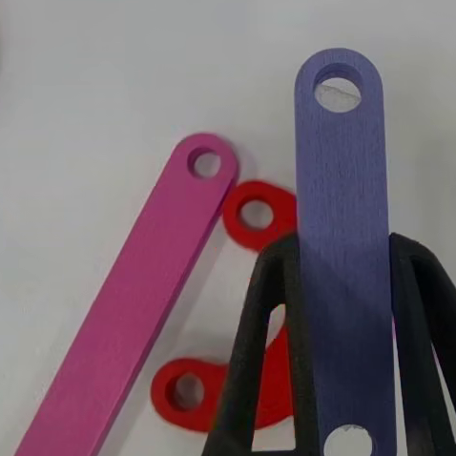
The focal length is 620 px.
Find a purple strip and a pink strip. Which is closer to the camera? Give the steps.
Purple strip: at (341, 229), depth ≈ 12.0 cm
Pink strip: at (109, 352), depth ≈ 16.3 cm
Depths: 12.0 < 16.3
Closer to the camera: purple strip
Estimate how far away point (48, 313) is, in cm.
17.0
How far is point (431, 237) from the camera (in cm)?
17.6
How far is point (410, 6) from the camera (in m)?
0.182
